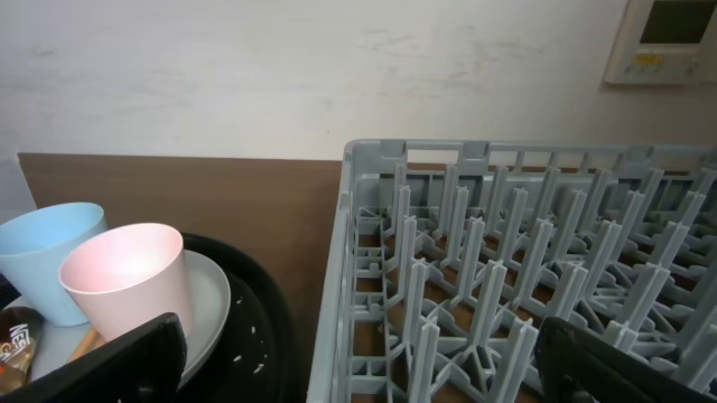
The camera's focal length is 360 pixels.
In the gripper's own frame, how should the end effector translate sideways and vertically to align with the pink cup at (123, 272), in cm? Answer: left by 18.3 cm / down by 9.8 cm
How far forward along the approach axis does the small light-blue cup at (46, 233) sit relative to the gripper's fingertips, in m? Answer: 0.192 m
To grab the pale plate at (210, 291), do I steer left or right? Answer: left
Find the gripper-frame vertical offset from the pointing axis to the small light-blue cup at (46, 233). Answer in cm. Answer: down by 8.1 cm
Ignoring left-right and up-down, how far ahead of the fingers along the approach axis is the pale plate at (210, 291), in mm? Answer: 195 mm
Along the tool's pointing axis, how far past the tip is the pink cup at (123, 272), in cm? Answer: 16.1 cm
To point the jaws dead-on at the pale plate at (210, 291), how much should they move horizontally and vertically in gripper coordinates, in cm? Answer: left by 13.5 cm / down by 14.3 cm
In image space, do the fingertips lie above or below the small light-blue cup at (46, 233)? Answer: below
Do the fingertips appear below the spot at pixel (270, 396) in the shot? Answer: no
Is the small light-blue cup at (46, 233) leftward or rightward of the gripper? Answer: left
